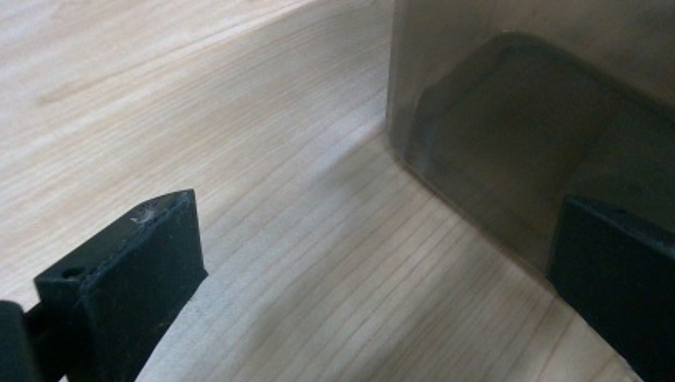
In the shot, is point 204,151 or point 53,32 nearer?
point 204,151

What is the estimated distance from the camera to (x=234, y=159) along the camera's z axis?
15.3 cm

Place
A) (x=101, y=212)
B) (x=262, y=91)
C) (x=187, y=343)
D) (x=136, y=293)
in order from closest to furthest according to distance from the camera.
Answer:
(x=136, y=293), (x=187, y=343), (x=101, y=212), (x=262, y=91)

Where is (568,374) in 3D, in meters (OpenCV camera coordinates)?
(0.076, 0.061, 0.116)

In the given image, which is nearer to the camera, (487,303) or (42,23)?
(487,303)

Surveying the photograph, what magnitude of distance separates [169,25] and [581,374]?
24.0 centimetres

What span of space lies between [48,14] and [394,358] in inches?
9.58

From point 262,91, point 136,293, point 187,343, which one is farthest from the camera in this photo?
point 262,91

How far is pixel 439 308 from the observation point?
4.94 inches

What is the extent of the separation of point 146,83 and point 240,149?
63 mm

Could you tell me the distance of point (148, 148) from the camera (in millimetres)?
155

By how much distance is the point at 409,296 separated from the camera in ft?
0.418

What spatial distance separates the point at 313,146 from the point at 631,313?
12.1 centimetres

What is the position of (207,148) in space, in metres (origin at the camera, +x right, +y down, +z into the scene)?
(-0.056, -0.019, 0.156)

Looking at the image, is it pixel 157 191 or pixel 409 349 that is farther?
pixel 157 191

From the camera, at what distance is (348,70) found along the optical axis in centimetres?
18.1

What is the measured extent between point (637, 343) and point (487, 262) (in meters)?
0.070

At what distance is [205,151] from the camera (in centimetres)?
15.5

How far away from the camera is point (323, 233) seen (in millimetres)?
138

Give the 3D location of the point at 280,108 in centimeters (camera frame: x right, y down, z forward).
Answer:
(-2.7, -3.9, 16.8)

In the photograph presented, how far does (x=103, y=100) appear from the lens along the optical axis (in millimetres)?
167

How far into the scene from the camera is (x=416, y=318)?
0.124 meters

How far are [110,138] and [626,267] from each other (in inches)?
7.14
